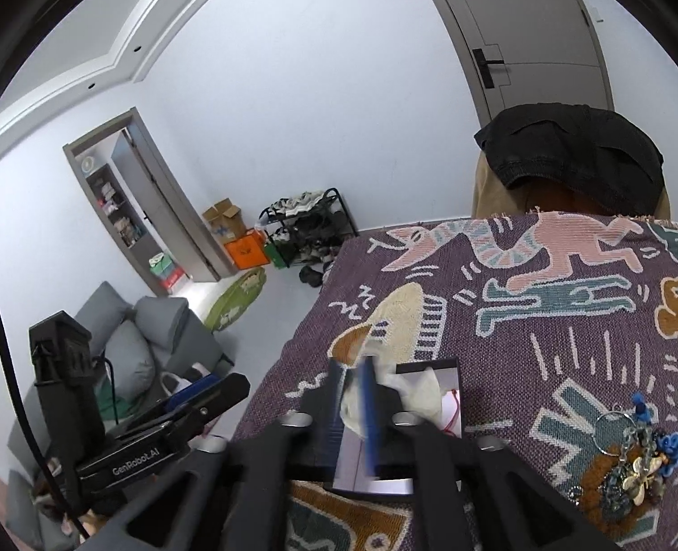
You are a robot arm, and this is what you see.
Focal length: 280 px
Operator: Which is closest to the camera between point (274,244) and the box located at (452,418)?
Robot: When point (274,244) and the box located at (452,418) are compared by distance to the camera, the closer is the box located at (452,418).
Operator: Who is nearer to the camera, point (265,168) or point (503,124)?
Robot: Of point (503,124) and point (265,168), the one nearer the lens is point (503,124).
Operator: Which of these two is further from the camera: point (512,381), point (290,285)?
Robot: Between point (512,381) and point (290,285), the object deeper in the scene is point (290,285).
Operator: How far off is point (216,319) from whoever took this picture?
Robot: The distance between the lens and point (216,319) is 2.16 meters.
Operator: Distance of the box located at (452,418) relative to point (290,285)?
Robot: A straight line from point (290,285) to the box located at (452,418) would be 1.93 meters long.
